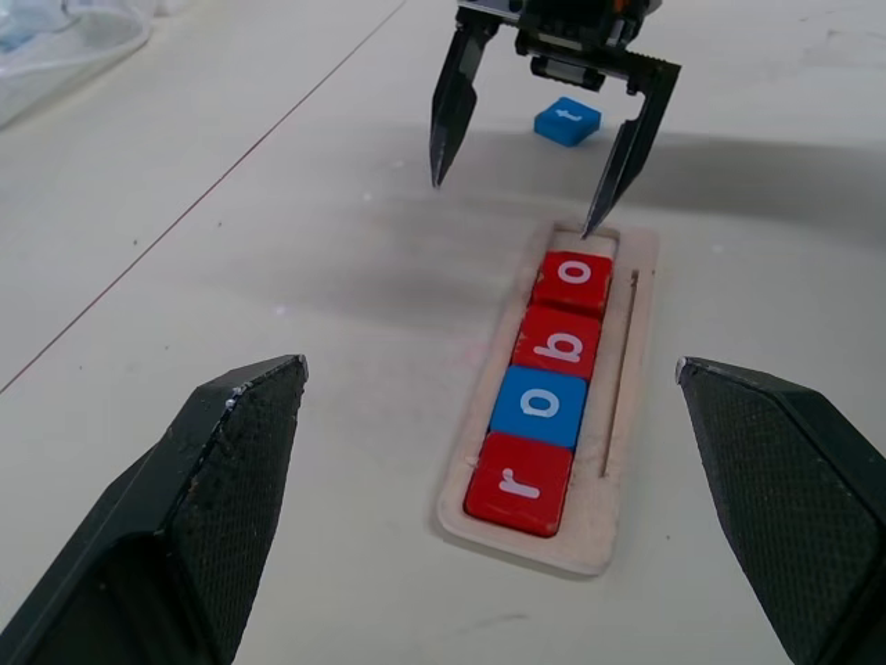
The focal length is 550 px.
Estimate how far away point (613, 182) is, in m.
0.23
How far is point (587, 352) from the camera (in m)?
0.21
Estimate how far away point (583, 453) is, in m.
0.18
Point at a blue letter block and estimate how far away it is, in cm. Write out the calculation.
Location: (566, 119)
Edges: (542, 111), (592, 133)
Size in the image = sqrt((592 - 542)^2 + (133 - 111)^2) = 55 px
True size: about 3.2 cm
Depth = focal length * true size / size in the image = 550 * 3.2 / 55 = 32.0 cm
